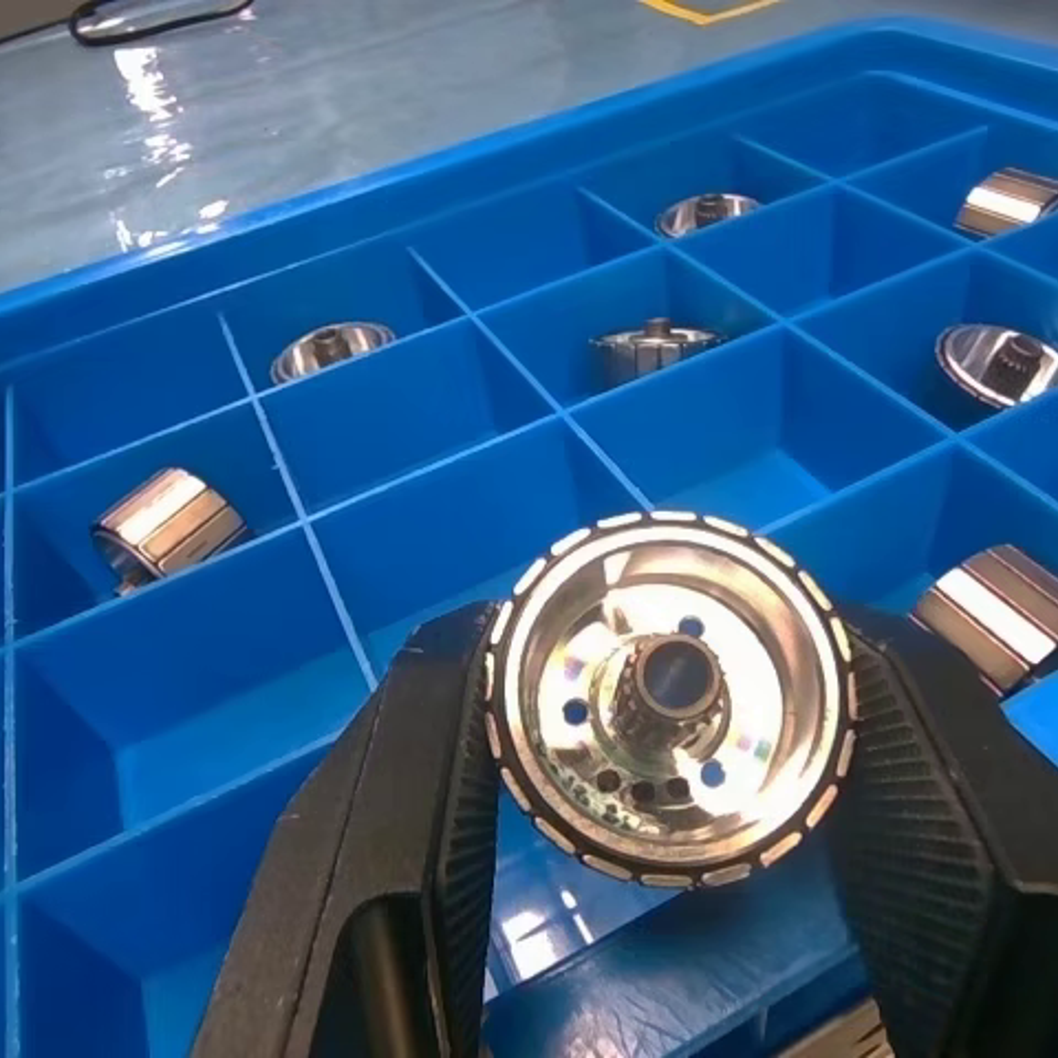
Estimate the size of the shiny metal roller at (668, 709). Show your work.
Actual span ~ 3.4 cm
Edges: (668, 514), (668, 884)
Apparent span = 884 - 514 = 370 px
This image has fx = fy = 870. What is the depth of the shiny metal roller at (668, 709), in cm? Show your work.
Depth = focal length * actual span / apparent span = 870 * 3.4 / 370 = 8.0 cm
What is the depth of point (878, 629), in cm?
8.3
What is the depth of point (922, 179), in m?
0.25
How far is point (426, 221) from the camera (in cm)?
24.5
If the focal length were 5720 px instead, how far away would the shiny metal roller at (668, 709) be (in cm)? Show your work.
Depth = focal length * actual span / apparent span = 5720 * 3.4 / 370 = 52.6 cm
